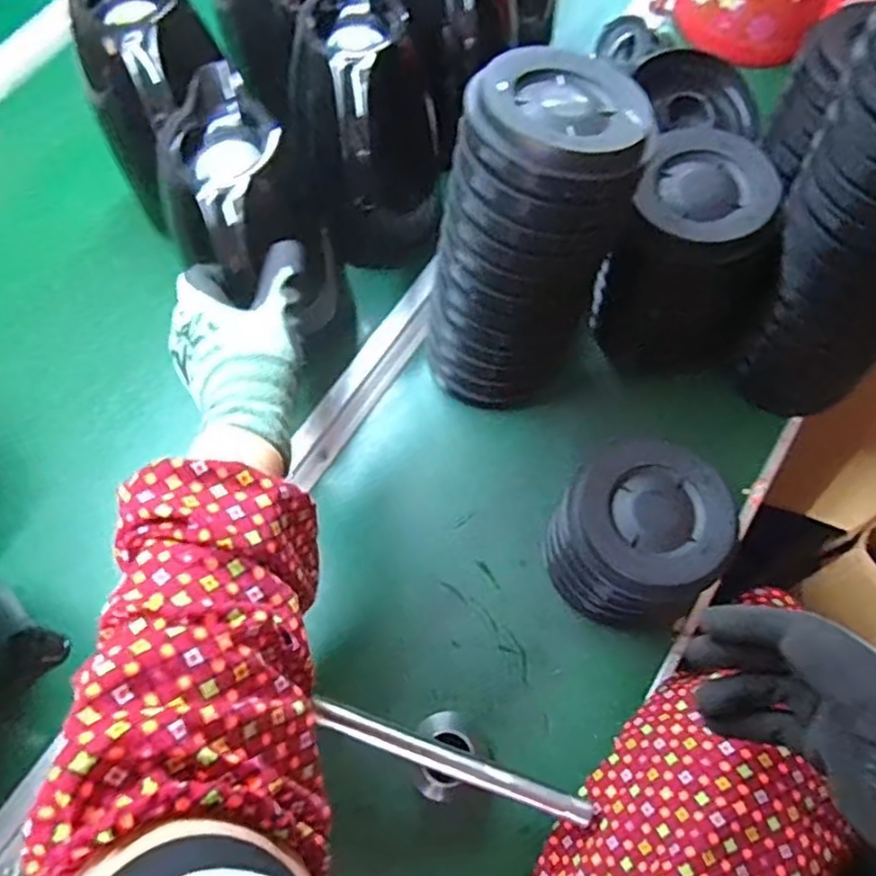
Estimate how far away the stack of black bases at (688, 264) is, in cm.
56.6
